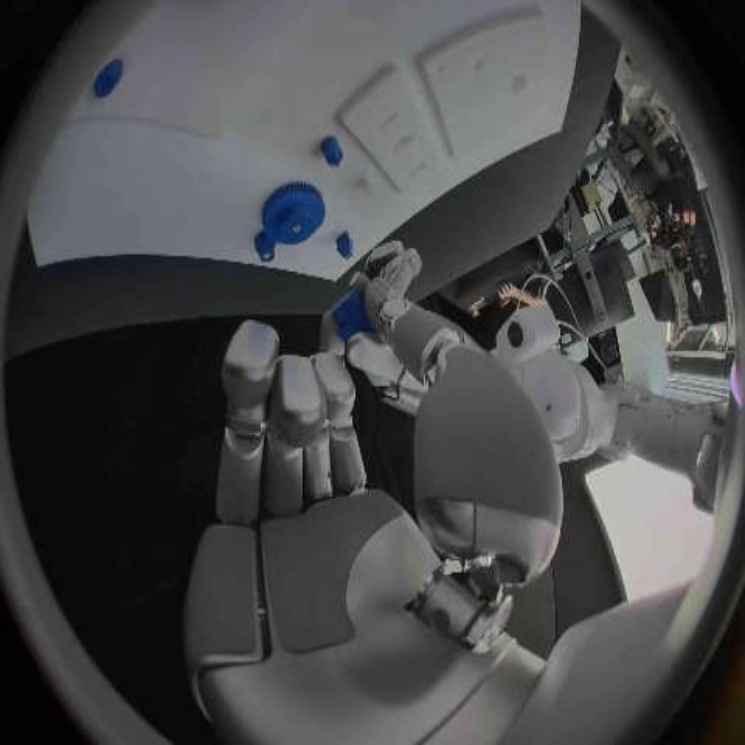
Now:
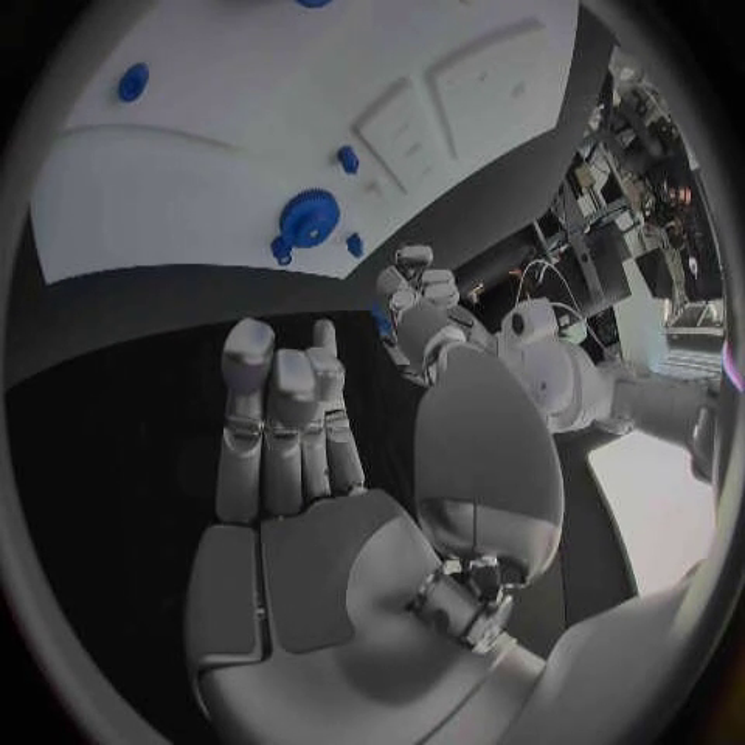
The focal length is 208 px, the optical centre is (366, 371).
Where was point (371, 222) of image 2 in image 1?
[361, 221]
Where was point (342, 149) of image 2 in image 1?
[325, 140]
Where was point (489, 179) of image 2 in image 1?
[490, 183]
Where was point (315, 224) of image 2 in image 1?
[299, 219]
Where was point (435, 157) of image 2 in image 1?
[429, 153]
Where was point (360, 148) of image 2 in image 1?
[345, 139]
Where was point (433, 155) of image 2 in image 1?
[427, 151]
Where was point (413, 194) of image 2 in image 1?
[407, 193]
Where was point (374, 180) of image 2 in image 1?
[363, 175]
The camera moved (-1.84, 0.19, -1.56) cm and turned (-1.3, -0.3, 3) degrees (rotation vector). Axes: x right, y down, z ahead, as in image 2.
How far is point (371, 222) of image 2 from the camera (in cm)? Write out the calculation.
Same point in image 1: (361, 221)
Lens distortion: too large to triangulate
Estimated depth ~ 24.4 cm
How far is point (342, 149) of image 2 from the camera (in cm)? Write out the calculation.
Same point in image 1: (325, 140)
Lens distortion: too large to triangulate
Estimated depth ~ 13.1 cm
